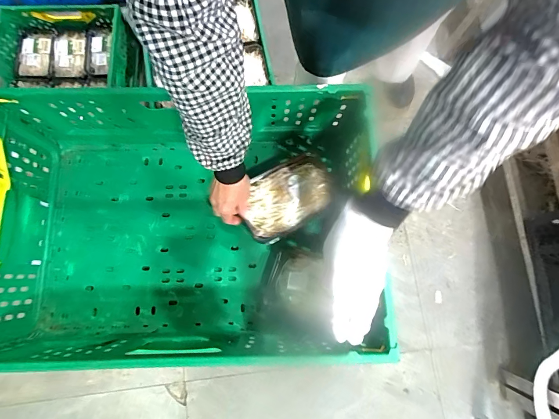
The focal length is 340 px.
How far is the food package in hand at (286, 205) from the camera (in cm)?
64.9
